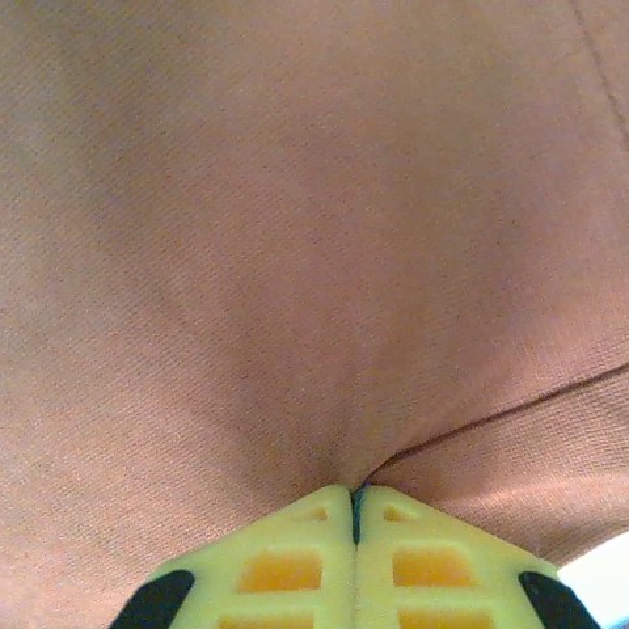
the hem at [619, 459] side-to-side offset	right: 4 cm
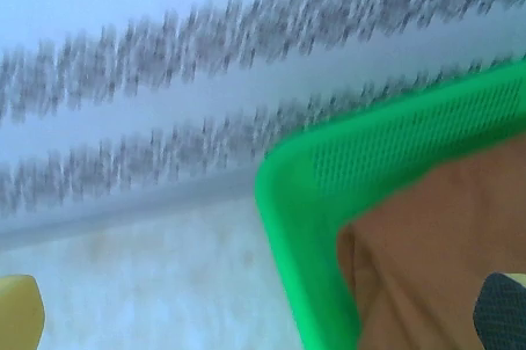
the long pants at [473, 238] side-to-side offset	right: 16 cm
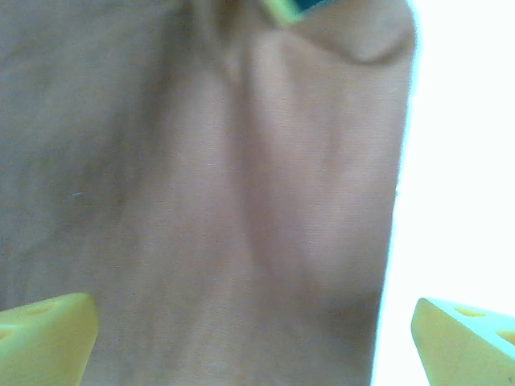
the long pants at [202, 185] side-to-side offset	left: 2 cm
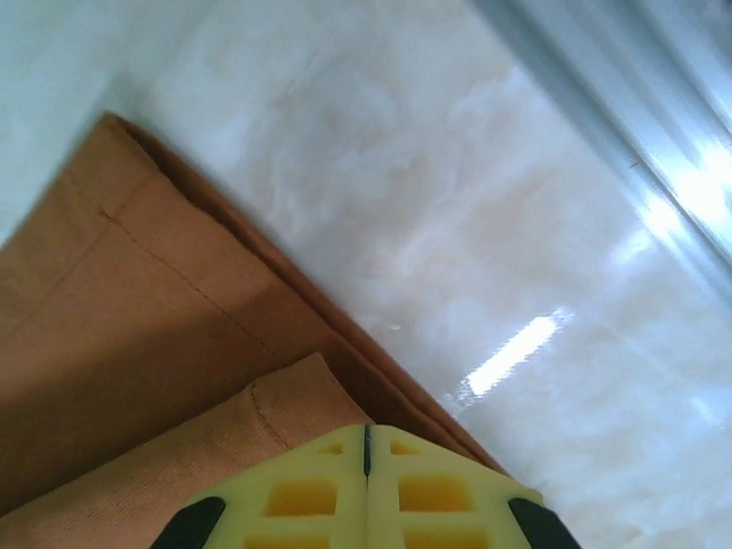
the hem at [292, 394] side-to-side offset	left: 2 cm
